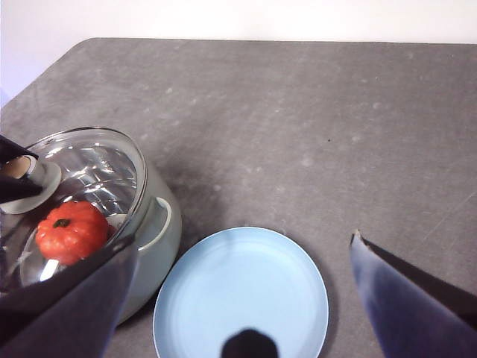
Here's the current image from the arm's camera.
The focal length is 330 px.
Query: Were the photo reflected across its vertical midline, where would the pumpkin end up, right or left?
Result: Right
Query: Suppose the robot wants the pumpkin to leave its view as fast as possible. Should it rotate the camera right or left?
Result: Right
